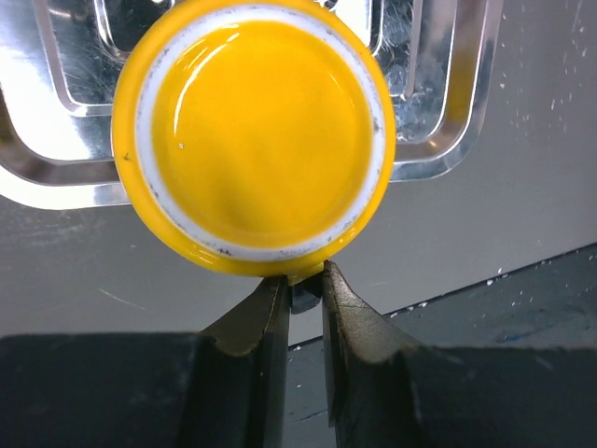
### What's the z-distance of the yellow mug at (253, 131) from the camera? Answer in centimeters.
around 10.0 cm

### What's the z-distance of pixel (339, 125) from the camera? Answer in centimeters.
around 10.5 cm

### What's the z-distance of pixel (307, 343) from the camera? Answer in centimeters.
around 24.6 cm

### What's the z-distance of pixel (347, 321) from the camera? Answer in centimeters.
around 8.6 cm

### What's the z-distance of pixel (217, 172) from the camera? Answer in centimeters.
around 10.1 cm

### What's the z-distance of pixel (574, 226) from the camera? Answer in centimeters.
around 26.7 cm

